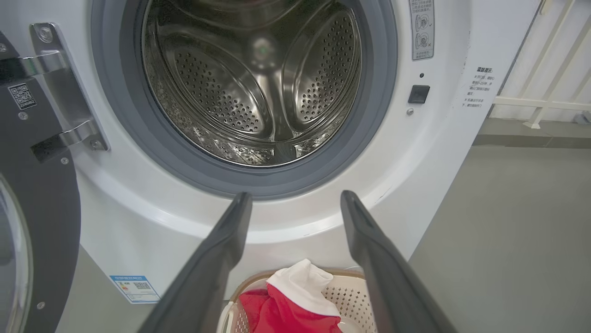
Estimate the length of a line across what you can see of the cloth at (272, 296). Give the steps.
Real size ≈ 14.9 cm
Opposite edges: (239, 296), (323, 296)
Size in the image = 323 − 239 = 84 px
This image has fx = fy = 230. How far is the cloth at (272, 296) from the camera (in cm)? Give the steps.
Distance = focal length × real size ÷ size in the image = 230 × 14.9 ÷ 84 = 40.8 cm
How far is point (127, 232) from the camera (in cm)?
35.6
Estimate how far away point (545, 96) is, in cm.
129.1
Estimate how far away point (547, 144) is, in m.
1.177
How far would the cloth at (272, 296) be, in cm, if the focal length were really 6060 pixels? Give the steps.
Distance = focal length × real size ÷ size in the image = 6060 × 14.9 ÷ 84 = 1074.9 cm
